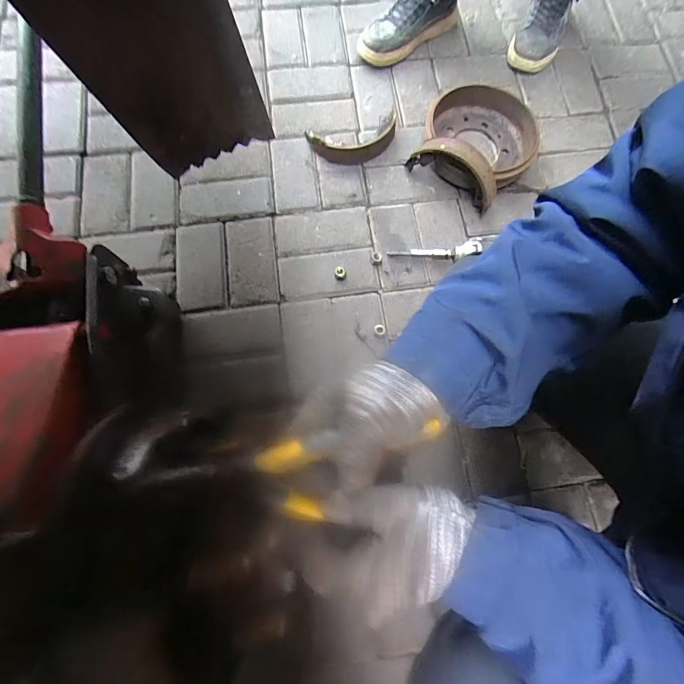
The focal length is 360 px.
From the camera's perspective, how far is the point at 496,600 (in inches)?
8.22

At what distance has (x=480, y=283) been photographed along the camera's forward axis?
25.1 cm

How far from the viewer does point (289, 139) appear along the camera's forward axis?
843 mm

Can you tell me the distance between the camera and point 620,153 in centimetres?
23.8

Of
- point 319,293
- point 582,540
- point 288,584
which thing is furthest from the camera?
point 319,293

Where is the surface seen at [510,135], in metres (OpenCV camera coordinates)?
(0.393, -0.480, 0.820)

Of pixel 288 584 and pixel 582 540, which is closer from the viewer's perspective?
pixel 582 540

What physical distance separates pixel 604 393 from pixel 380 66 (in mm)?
955

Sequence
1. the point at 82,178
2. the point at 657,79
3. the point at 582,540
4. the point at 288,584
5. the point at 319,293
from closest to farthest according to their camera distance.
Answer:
the point at 582,540 < the point at 288,584 < the point at 319,293 < the point at 82,178 < the point at 657,79

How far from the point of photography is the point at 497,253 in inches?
10.09

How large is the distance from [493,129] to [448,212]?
0.905 feet

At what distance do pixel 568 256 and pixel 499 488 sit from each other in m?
0.512

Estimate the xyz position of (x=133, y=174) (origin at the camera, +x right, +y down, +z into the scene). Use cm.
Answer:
(-45.9, -37.2, 80.7)

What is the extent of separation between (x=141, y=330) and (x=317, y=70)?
30.18 inches

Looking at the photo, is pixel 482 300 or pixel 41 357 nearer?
pixel 482 300

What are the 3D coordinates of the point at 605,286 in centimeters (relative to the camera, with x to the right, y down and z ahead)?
(17.2, -3.6, 22.8)

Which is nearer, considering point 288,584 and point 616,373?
point 288,584

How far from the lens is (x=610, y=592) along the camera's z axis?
194 mm

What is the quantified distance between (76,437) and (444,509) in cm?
51.0

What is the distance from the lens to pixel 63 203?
0.776 meters

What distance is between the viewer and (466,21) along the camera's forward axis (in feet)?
3.089

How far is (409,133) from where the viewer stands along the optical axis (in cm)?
84.5

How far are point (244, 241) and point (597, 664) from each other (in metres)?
0.763
